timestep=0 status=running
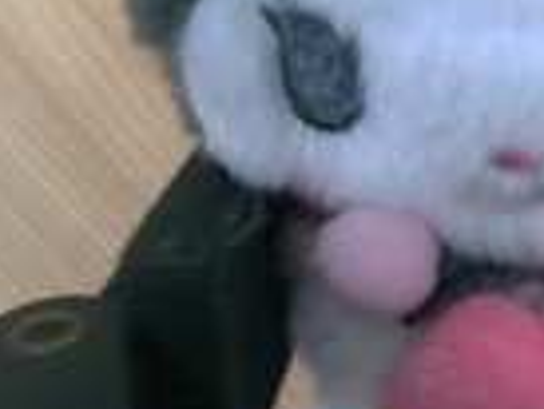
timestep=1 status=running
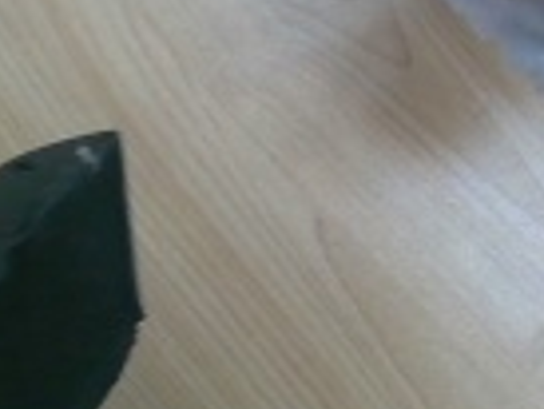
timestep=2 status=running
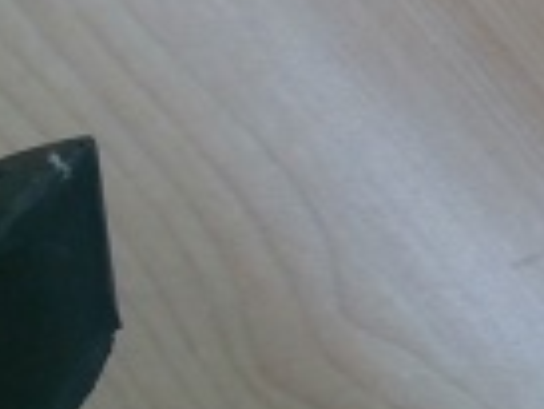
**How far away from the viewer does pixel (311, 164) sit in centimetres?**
About 23.8 centimeters.

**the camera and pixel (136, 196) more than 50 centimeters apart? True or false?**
False.

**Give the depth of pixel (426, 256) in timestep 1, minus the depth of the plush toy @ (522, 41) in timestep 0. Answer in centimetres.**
18.1 centimeters.

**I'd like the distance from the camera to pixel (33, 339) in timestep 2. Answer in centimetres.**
About 8.2 centimeters.

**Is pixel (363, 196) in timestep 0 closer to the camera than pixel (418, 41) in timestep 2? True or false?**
True.

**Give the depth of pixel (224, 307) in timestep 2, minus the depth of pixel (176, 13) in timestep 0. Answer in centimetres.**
15.3 centimeters.

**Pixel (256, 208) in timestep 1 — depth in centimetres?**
About 24.9 centimeters.

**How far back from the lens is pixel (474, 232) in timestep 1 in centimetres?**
About 24.6 centimeters.

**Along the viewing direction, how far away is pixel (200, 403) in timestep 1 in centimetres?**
About 24.6 centimeters.

